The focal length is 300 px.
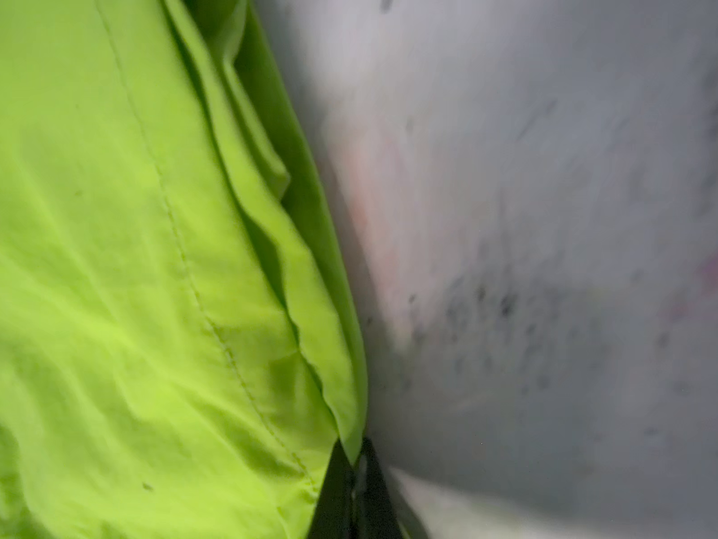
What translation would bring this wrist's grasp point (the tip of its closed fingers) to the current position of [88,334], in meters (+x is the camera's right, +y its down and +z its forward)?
(-0.092, -0.032, 0.011)

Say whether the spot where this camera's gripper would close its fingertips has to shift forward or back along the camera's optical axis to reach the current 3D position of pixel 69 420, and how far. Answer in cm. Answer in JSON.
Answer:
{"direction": "forward", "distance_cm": 2.8}

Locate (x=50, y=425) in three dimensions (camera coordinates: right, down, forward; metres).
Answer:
(-0.134, 0.063, 0.124)

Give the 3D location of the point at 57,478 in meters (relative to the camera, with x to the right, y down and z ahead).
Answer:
(-0.135, 0.087, 0.128)

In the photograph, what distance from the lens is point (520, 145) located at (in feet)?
0.21

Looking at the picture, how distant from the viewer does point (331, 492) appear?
0.07 m

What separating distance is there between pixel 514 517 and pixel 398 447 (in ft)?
0.11

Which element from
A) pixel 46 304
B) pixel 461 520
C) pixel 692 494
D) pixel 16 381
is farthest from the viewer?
pixel 16 381

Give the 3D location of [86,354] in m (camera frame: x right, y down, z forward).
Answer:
(-0.100, 0.029, 0.107)

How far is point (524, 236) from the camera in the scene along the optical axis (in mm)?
67

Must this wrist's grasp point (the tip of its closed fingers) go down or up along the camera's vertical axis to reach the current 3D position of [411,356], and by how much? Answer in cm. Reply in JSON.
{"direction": "up", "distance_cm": 3.1}

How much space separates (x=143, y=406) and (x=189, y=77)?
98mm

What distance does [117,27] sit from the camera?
0.07 metres

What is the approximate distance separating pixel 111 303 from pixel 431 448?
10.4cm

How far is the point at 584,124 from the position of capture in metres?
0.06

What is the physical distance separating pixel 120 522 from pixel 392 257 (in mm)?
158

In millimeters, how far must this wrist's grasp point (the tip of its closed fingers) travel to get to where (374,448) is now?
9

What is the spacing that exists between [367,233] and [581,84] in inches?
2.00

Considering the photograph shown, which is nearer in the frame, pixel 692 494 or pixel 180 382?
pixel 692 494

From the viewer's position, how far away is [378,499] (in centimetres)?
6.8

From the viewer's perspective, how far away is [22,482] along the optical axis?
0.489 ft

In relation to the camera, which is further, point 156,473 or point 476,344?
point 156,473

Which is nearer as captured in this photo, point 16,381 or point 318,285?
point 318,285

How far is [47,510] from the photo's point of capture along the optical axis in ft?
0.47

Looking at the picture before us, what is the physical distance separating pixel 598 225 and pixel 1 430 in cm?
25.8

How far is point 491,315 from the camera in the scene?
73 mm

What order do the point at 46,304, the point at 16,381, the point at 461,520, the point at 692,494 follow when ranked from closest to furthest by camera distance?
the point at 692,494 → the point at 461,520 → the point at 46,304 → the point at 16,381
